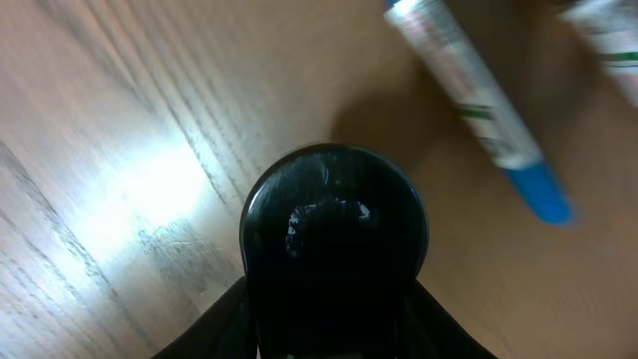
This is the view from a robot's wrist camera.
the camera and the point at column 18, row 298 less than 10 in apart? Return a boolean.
true
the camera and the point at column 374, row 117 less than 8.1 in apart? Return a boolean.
true
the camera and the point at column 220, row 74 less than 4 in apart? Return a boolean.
false
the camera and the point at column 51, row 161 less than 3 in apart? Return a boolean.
false
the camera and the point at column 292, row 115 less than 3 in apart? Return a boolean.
false
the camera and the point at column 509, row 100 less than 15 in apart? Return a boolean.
true
